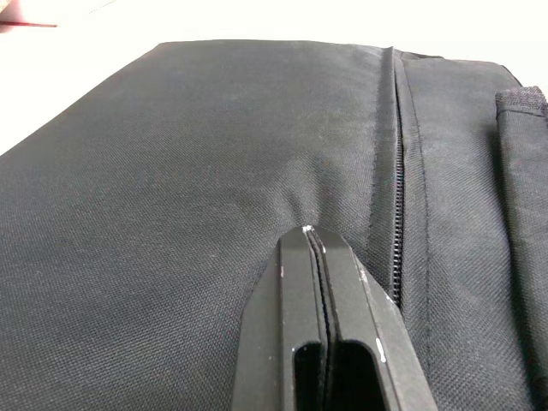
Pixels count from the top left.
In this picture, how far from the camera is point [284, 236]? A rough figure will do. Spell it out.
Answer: Seventy-nine millimetres
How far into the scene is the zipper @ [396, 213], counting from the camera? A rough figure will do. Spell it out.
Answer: One hundred nine millimetres
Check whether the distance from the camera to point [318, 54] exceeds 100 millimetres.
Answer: Yes
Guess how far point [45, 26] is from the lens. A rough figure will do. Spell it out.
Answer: Four hundred sixty-one millimetres
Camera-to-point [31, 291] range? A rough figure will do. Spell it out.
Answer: Ninety-four millimetres
